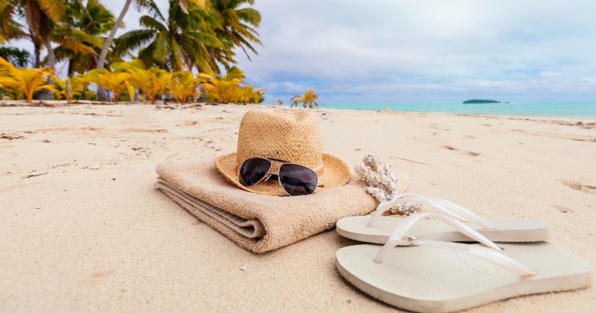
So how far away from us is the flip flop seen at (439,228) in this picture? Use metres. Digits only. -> 0.461
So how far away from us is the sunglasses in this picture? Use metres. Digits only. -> 0.561
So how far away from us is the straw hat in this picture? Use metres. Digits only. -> 0.589
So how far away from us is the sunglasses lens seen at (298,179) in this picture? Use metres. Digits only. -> 0.557
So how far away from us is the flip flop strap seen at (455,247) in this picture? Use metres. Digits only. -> 0.334
